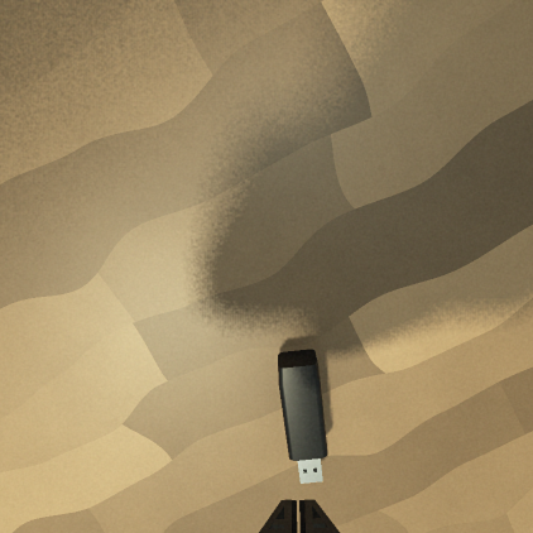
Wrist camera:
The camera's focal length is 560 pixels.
the spot at (57, 20) left-right relation to gripper: left
left-right and up-down from the tool axis to the plug (millimeters; use signs: + is right and up): (+2, +5)
TCP lateral offset to the spot at (167, 450) (millimeters; use signs: + is right): -46
fingertip advance needed to reach the plug (millimeters): 37
the spot at (57, 20) forward distance from tips along the approach axis (millimeters): 45
